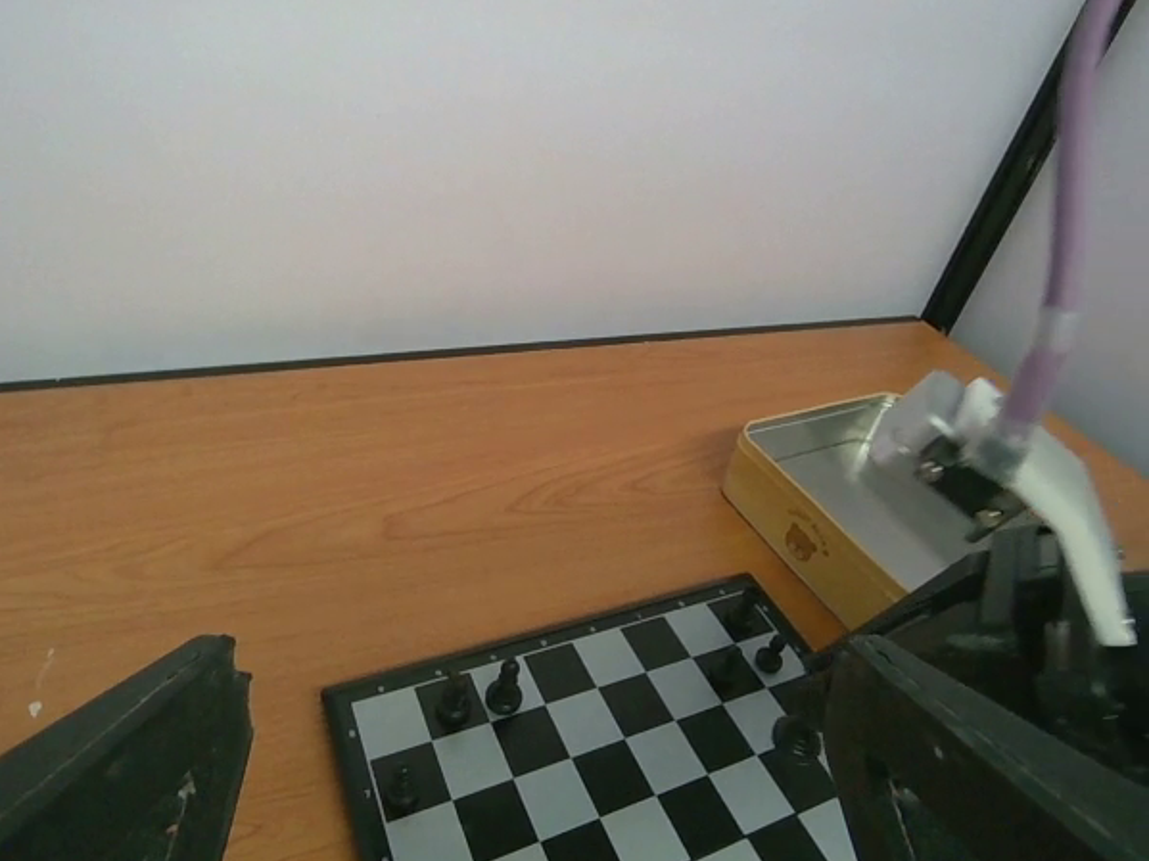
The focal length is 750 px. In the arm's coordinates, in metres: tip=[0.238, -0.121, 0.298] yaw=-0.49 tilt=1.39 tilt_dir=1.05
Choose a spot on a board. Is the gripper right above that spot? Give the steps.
Board: pixel (626, 697)
Spot straight below the gripper: below the image
Offset right in the image ≈ 0.088 m
Offset up in the image ≈ 0.188 m
Image right, in the arm's axes = (cos(yaw), sin(yaw)) = (cos(-0.49), sin(-0.49)) = (0.882, -0.471)
Image up, in the arm's axes = (-sin(yaw), cos(yaw)) = (0.471, 0.882)
Move = offset right × image right + offset up × image up = 0.088 × (0.882, -0.471) + 0.188 × (0.471, 0.882) = (0.166, 0.124) m
Target = tip + move = (0.238, -0.121) + (0.166, 0.124) = (0.404, 0.003) m
Distance to move = √(0.166² + 0.124²) = 0.207 m
Lined up (within 0.02 m)? 0.207 ≥ 0.02, so no
